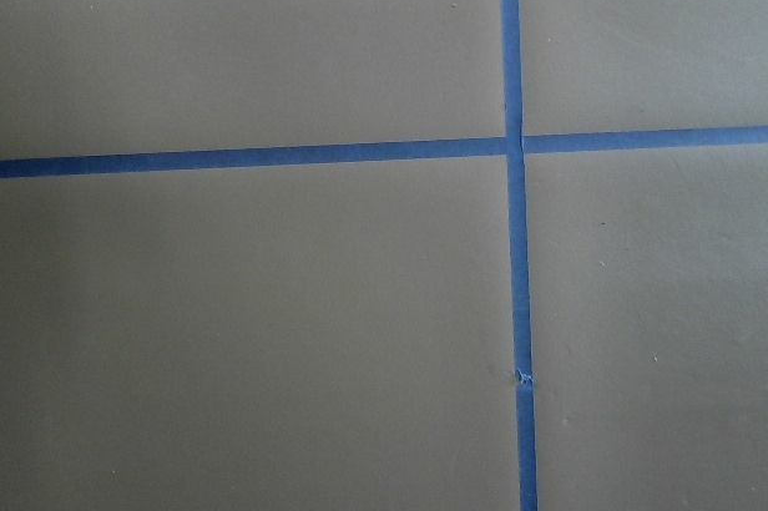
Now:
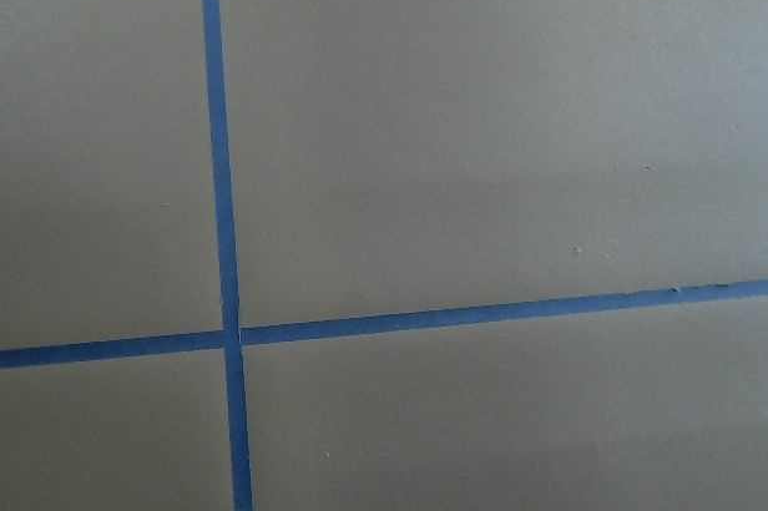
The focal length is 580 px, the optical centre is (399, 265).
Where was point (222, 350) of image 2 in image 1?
[504, 157]
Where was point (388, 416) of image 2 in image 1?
[662, 231]
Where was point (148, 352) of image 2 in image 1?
[434, 155]
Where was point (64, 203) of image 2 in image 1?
[353, 0]
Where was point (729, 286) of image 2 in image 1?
out of view
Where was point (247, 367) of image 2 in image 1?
[528, 174]
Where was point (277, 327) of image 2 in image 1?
[558, 136]
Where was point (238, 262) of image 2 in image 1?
[523, 68]
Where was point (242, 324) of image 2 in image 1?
[525, 132]
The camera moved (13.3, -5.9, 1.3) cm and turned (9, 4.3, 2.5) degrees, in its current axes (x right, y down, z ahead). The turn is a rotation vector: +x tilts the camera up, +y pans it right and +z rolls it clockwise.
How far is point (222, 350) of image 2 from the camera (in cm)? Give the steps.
Match in image 1: (504, 157)
Lens distortion: small
Without the rotation = (504, 157) rotated by (-9, -4.3, -2.5) degrees = (455, 247)
Shift in x = 455 - 222 = 233 px
Pixels from centre = 455 - 399 = 56 px
Depth = (focal length × move right - pixels from centre × move ahead) / shift = (580 × 13.3 - 56 × 1.3) / 233 = (7714 - 72.8) / 233 = 7641.2 / 233 = 32.8 cm
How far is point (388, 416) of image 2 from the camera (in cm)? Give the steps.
Match in image 1: (662, 231)
Lens distortion: small
Without the rotation = (662, 231) rotated by (-9, -4.3, -2.5) degrees = (612, 312)
Shift in x = 612 - 388 = 224 px
Pixels from centre = 612 - 399 = 213 px
Depth = (focal length × move right - pixels from centre × move ahead) / shift = (580 × 13.3 - 213 × 1.3) / 224 = (7714 - 276.9) / 224 = 7437.1 / 224 = 33.2 cm
